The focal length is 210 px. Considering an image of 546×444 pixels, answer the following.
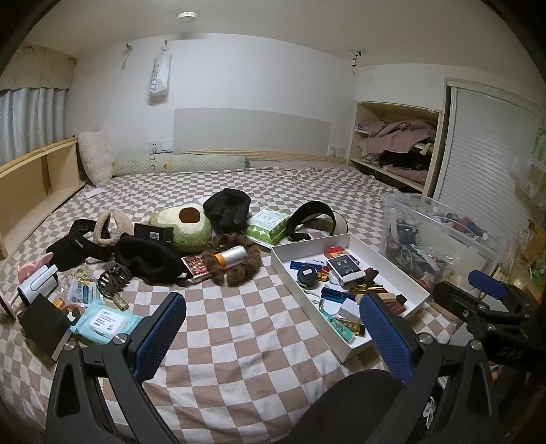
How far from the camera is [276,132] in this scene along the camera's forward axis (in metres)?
1.350

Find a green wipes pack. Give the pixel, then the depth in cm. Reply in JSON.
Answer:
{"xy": [268, 224], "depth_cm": 60.6}

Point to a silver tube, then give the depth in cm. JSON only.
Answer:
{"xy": [234, 258], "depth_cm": 48.4}

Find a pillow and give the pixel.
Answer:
(96, 157)

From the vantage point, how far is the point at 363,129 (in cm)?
141.4

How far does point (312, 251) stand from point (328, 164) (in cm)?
115.9

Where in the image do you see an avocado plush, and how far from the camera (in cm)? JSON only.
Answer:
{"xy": [184, 229], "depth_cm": 48.3}

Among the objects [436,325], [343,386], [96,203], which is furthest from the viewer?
[96,203]

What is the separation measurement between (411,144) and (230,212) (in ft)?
3.931

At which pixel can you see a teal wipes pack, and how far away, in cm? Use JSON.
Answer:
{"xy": [106, 319], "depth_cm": 26.4}

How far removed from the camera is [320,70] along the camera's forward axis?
3.849ft

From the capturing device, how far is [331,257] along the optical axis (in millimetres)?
543

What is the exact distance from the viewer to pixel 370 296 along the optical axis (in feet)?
0.330

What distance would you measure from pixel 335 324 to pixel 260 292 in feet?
0.562

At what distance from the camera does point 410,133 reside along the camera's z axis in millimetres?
1032

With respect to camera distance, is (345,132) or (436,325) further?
(345,132)

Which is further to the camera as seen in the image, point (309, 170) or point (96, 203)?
point (309, 170)

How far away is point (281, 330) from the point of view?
34.6 centimetres

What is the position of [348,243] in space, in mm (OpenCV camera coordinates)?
(236, 27, 610)

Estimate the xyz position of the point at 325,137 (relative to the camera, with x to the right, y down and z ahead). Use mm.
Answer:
(421, -755, 1482)

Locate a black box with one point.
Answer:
(44,326)

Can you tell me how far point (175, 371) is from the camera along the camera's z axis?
24.5 cm

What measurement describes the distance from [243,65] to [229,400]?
1.557 m
